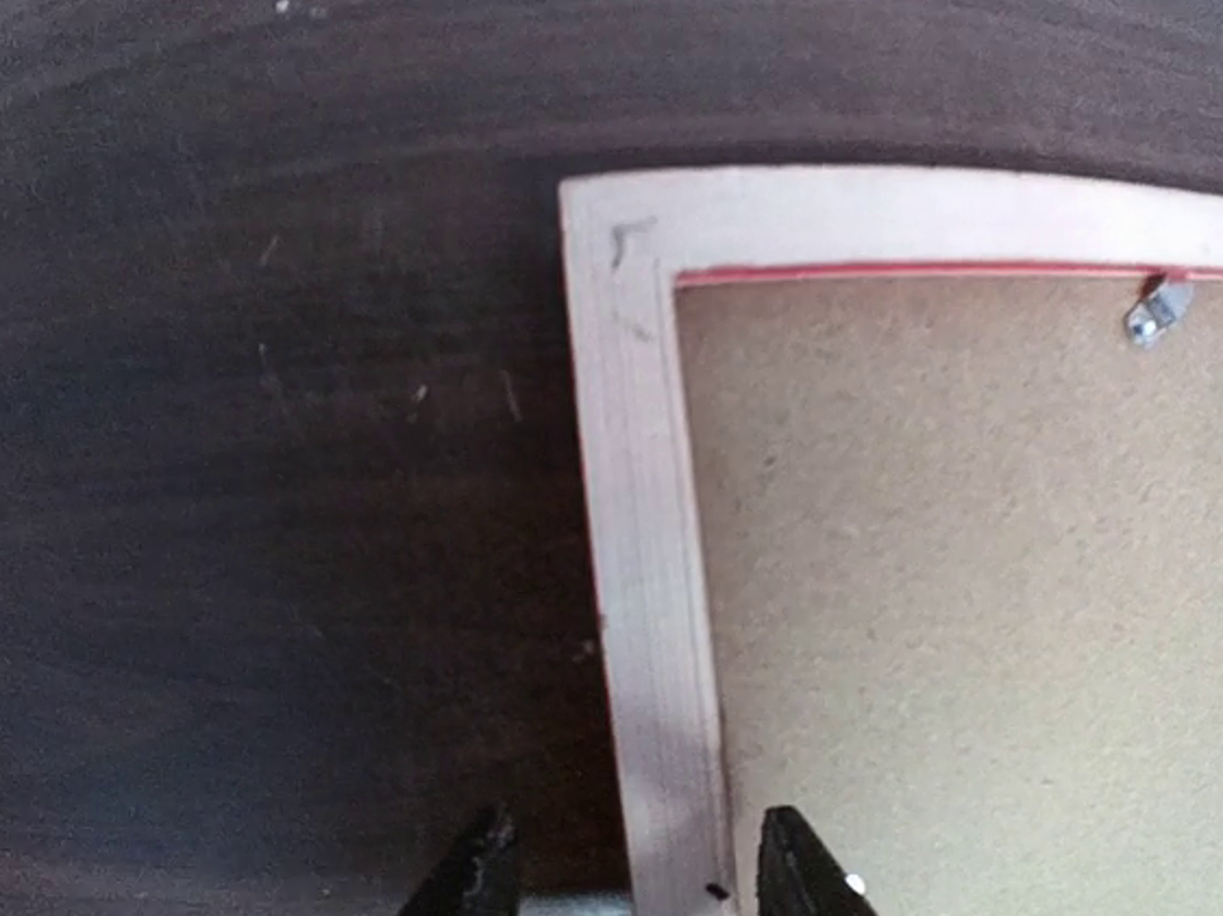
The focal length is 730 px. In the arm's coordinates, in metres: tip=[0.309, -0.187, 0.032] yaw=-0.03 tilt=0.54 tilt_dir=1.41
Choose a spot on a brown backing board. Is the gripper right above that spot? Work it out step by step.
Brown backing board: at (1008, 538)
Going straight down, the gripper lands at: (639, 840)
Offset right in the picture ≈ 0.065 m
Offset up in the picture ≈ 0.043 m
Picture right, in the arm's axes = (cos(yaw), sin(yaw)) = (cos(-0.03), sin(-0.03)) = (1.000, -0.030)
Picture up, in the arm's axes = (-sin(yaw), cos(yaw)) = (0.030, 1.000)
Move = offset right · picture right + offset up · picture up = 0.065 · (1.000, -0.030) + 0.043 · (0.030, 1.000) = (0.066, 0.041) m
Target = tip + move = (0.309, -0.187) + (0.066, 0.041) = (0.375, -0.146) m
Length of the move = √(0.066² + 0.041²) = 0.078 m
Lined up (within 0.02 m)? 0.078 ≥ 0.02, so no
